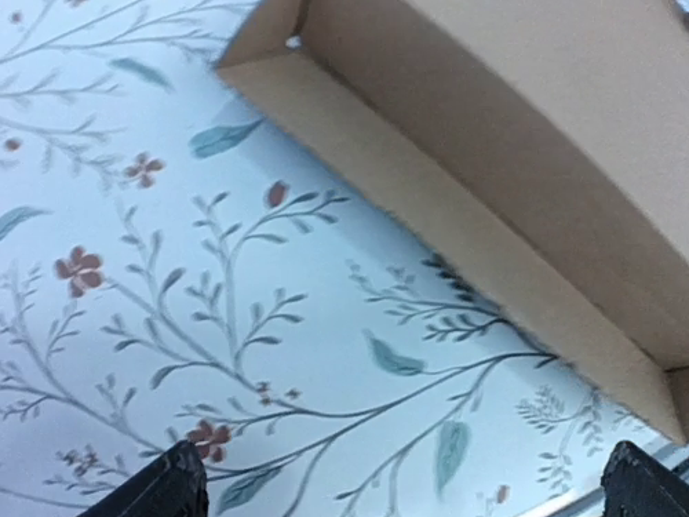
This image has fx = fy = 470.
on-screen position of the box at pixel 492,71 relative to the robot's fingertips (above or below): above
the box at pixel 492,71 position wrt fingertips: 30 millimetres to the right, 73 millimetres up, 103 millimetres forward
